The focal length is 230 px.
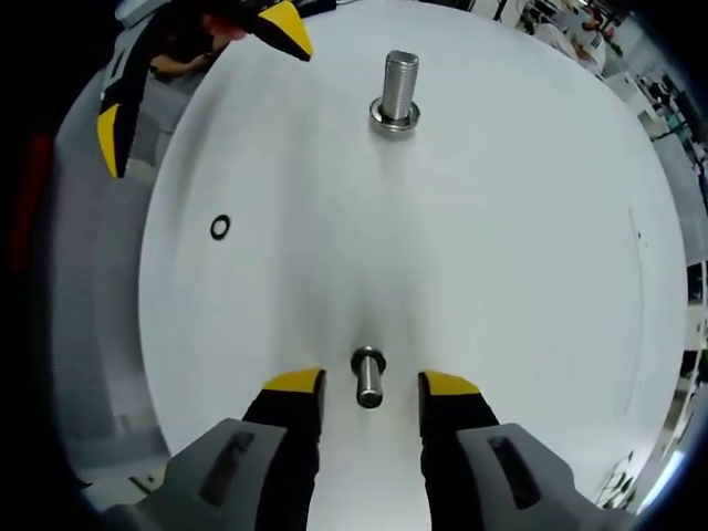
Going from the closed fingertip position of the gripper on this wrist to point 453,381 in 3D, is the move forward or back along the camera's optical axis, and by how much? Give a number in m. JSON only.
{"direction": "back", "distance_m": 0.037}

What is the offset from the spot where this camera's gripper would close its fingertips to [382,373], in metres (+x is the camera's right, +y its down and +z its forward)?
(0.008, 0.000, 0.006)

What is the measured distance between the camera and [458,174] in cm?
15.0

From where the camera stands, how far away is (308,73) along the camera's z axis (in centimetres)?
16.9

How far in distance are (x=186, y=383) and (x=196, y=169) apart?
185 millimetres

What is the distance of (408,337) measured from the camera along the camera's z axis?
0.449 feet

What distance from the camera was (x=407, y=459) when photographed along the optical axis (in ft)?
0.410

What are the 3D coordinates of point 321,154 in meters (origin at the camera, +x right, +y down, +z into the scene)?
(-0.030, -0.085, 0.154)

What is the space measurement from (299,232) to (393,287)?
0.069 m

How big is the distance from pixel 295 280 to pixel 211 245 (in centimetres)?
7.5

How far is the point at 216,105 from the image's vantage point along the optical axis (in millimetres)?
170

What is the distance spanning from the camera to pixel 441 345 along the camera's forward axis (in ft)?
0.445

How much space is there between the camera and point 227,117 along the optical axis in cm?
16.5

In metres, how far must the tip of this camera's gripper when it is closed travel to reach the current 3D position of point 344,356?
0.021

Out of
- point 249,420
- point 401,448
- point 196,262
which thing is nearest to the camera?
point 249,420

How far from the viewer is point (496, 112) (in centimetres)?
15.9

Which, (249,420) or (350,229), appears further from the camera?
(350,229)

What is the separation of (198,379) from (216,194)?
0.484 feet

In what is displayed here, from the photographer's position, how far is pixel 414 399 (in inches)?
5.18

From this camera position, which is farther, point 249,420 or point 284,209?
point 284,209

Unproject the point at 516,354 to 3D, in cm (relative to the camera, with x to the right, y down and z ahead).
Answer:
(10.9, 5.9, 13.3)

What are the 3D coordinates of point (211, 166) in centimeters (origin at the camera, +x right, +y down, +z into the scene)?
(-13.0, -9.0, 15.7)

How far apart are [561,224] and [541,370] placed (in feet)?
0.399

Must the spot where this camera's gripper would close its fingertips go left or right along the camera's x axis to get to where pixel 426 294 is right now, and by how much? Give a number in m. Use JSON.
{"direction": "right", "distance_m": 0.035}

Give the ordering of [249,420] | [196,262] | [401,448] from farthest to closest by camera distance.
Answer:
[196,262]
[401,448]
[249,420]

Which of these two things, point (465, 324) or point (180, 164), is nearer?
point (465, 324)

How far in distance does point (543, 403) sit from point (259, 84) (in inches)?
15.77
